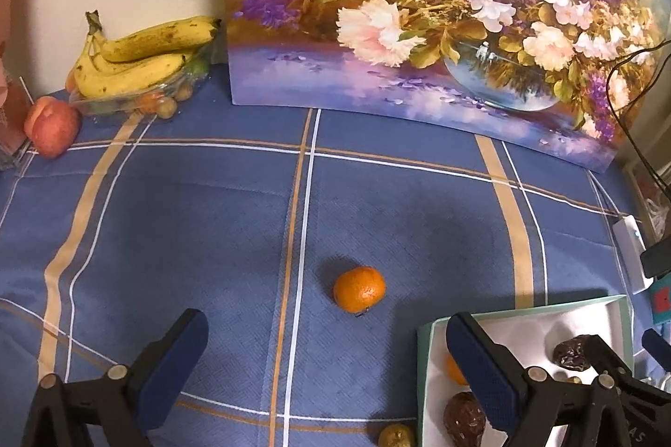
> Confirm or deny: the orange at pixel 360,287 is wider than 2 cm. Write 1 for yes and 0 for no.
1
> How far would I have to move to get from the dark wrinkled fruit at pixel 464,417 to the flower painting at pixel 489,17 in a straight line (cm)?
34.5
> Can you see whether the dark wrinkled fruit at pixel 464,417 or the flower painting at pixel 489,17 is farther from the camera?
flower painting
